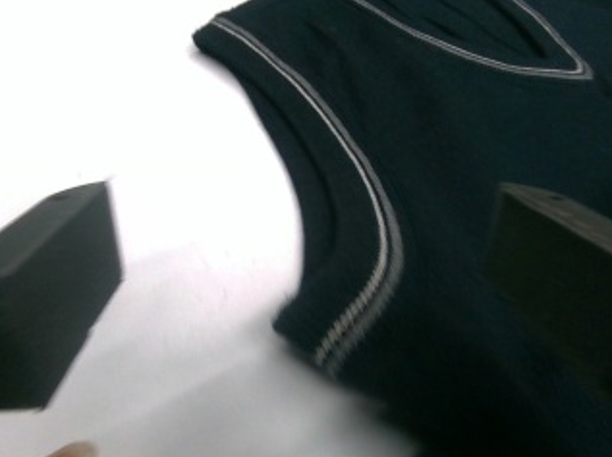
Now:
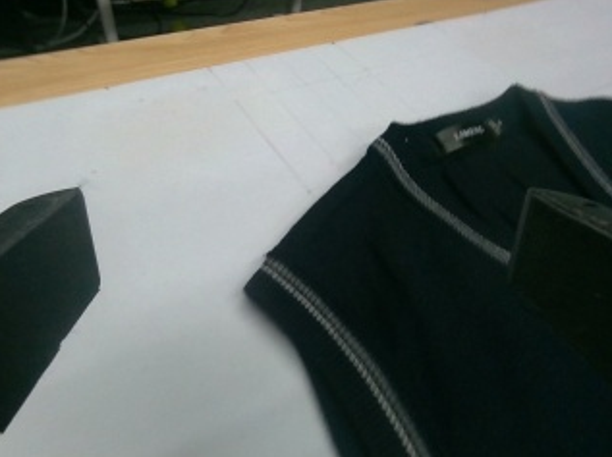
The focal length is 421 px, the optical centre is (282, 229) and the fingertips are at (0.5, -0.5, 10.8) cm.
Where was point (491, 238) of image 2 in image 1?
[428, 33]
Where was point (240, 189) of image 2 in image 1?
out of view
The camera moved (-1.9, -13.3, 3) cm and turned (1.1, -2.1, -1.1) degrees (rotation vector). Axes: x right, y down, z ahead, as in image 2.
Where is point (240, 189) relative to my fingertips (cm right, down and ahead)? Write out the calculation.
In image 1: out of view, so can't triangulate
Depth ≈ 25.0 cm
Right of the camera = (x − centre x) × depth ÷ focal length = (240 − 282) × 25.0 ÷ 421 = -2.5 cm
Down from the camera = (y − centre y) × depth ÷ focal length = (189 − 229) × 25.0 ÷ 421 = -2.4 cm
From the fingertips = (right, down, depth) − fingertips = (-2.5, -2.4, 25.0) − (0.5, -0.5, 10.8) = (-3.0, -1.9, 14.2) cm
If I closed now, would that point be between the fingertips? no
